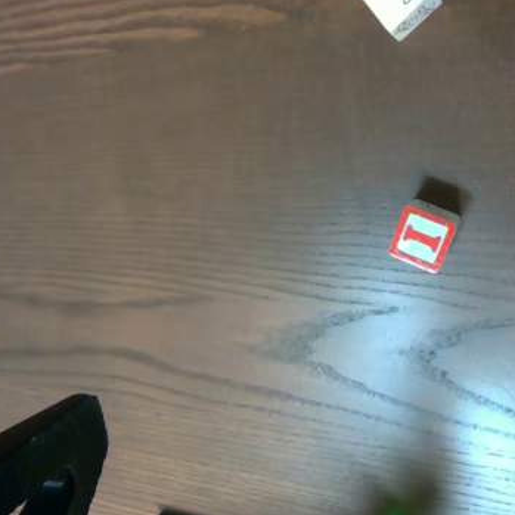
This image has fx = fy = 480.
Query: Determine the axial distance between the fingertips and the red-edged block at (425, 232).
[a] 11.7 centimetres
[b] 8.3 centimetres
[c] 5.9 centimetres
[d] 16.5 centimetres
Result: [d] 16.5 centimetres
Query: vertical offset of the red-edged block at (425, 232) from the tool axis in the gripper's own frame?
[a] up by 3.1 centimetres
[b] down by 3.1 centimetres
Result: [b] down by 3.1 centimetres
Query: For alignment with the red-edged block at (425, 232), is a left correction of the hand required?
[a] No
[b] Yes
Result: [a] No
